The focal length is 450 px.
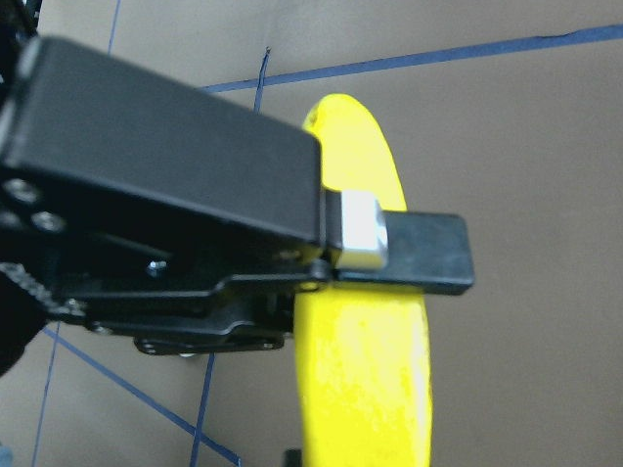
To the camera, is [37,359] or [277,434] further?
[37,359]

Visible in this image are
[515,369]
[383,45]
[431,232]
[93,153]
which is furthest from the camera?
[383,45]

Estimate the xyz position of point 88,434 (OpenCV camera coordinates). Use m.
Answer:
(-0.320, 0.288, 0.649)

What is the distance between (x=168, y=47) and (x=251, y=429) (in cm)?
51.8

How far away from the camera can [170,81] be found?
79mm

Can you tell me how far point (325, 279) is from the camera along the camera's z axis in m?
0.091

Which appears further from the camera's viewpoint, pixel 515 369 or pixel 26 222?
pixel 515 369

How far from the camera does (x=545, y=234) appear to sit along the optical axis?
30.4 centimetres

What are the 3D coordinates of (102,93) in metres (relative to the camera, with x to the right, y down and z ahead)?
(-0.034, -0.023, 0.073)

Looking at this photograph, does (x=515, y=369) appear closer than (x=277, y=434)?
Yes

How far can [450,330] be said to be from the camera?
1.105ft

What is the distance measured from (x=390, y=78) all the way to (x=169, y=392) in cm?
42.9

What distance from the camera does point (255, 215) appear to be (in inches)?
3.00

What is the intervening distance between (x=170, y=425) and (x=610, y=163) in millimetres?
511

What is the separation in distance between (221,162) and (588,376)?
29.3 cm

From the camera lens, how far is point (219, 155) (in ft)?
0.251

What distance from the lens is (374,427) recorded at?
0.334ft

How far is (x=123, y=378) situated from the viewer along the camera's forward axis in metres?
0.608

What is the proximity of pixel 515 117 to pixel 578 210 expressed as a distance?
0.261 feet

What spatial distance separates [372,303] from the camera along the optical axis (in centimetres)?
10.8

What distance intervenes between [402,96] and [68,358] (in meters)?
0.647

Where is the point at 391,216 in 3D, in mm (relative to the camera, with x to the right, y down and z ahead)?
(18, -4, 99)

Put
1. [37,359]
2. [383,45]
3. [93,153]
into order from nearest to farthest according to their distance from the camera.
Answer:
1. [93,153]
2. [383,45]
3. [37,359]
